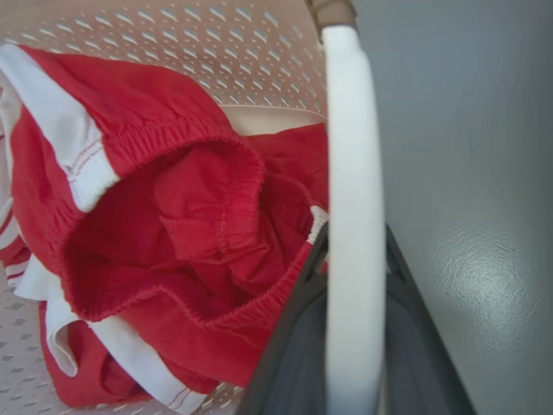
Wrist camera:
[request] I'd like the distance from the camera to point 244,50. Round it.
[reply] Approximately 7 inches.
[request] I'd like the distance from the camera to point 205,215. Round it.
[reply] Approximately 6 inches.
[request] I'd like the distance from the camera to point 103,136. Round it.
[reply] Approximately 6 inches.
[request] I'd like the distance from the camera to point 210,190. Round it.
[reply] Approximately 6 inches.
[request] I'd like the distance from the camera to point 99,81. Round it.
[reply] Approximately 6 inches.
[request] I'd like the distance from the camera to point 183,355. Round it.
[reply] Approximately 7 inches.
